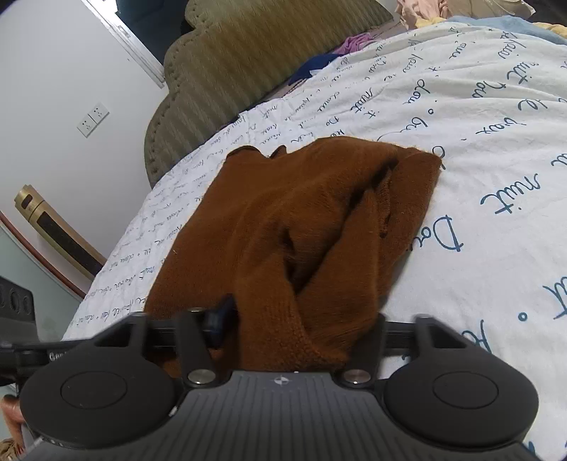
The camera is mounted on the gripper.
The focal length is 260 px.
Quick one: the spot at (364, 306) or the spot at (146, 244), which is farther out from the camera? Answer in JSON. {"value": "spot at (146, 244)"}
Ranking the spot at (174, 51) and the spot at (448, 177) by distance from the camera, which comes out farther? Answer in JSON. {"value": "spot at (174, 51)"}
How far from the camera would you say the spot at (105, 133) is (inches)? Answer in JSON. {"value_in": 41.4}
I'd like the distance from the camera to the spot at (265, 226). (in inches) Answer in JSON. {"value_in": 5.3}
how far apart the spot at (265, 226) and the spot at (174, 51)
(in inches) Answer in JSON. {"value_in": 55.5}
Depth reading at the spot at (390, 56) (inches)? Answer in JSON. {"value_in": 14.0}
Please determine how far apart the spot at (146, 244) and the spot at (105, 133) are. (in inches) Answer in JSON. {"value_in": 40.2}
